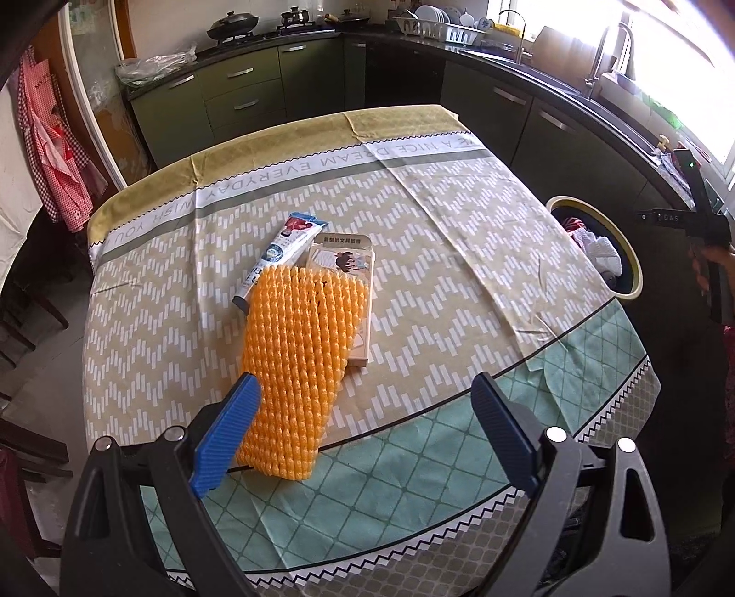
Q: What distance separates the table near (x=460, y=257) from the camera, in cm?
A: The camera is 25.0cm from the table near (x=460, y=257).
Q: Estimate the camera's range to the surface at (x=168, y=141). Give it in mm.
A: 1119mm from the camera.
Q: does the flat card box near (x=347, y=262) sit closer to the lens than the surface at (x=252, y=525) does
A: no
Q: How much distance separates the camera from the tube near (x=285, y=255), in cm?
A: Depth: 22.1cm.
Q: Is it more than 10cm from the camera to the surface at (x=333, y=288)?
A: yes
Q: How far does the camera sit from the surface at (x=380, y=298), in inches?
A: Roughly 9.0in from the viewpoint.
